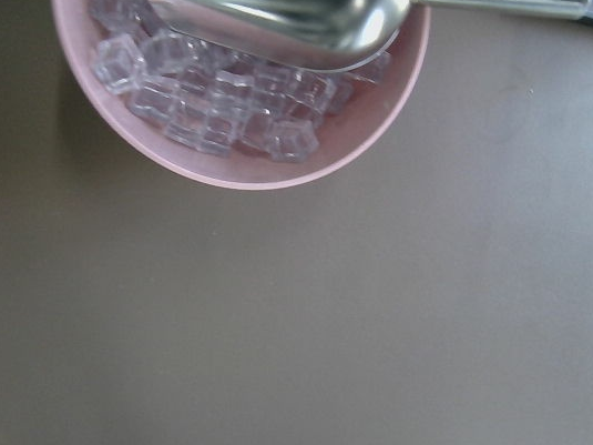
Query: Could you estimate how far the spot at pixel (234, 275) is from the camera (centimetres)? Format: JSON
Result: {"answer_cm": 38.3}
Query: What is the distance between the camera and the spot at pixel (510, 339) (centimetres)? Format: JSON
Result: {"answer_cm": 46.0}
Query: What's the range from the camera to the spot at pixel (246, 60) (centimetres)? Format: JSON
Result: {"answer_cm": 31.3}
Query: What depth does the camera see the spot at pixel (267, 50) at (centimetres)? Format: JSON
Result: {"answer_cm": 28.4}
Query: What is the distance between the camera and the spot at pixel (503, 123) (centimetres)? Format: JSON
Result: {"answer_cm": 43.1}
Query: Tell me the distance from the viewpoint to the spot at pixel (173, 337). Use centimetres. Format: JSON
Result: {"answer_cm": 37.6}
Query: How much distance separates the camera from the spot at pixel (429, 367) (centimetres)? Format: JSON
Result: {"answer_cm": 44.0}
